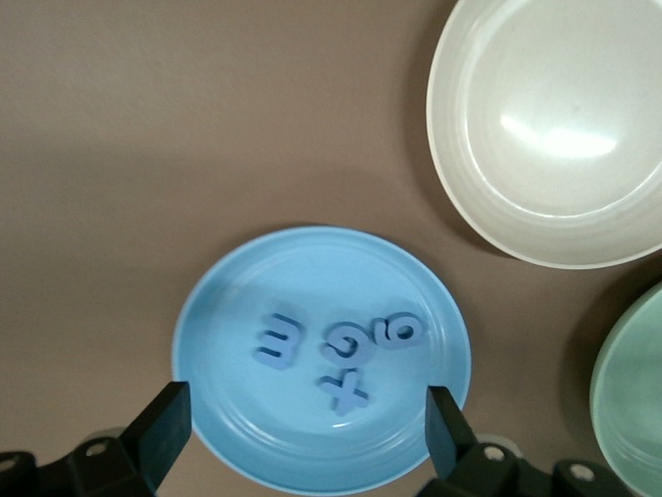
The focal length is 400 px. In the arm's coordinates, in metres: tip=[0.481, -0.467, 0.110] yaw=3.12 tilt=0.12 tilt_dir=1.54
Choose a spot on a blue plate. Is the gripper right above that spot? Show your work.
Blue plate: at (316, 335)
Going straight down, the gripper lands at: (319, 308)
Offset right in the image ≈ -0.003 m
Offset up in the image ≈ -0.021 m
Image right, in the arm's axes = (cos(yaw), sin(yaw)) = (cos(3.12), sin(3.12)) = (-1.000, 0.022)
Image up, in the arm's axes = (-sin(yaw), cos(yaw)) = (-0.022, -1.000)
Move = offset right × image right + offset up × image up = -0.003 × (-1.000, 0.022) + (-0.021) × (-0.022, -1.000) = (0.003, 0.021) m
Goal = tip + move = (0.481, -0.467) + (0.003, 0.021) = (0.484, -0.446) m
Length of the move = √(0.003² + 0.021²) = 0.021 m
Lined up (within 0.02 m)? 0.021 ≥ 0.02, so no
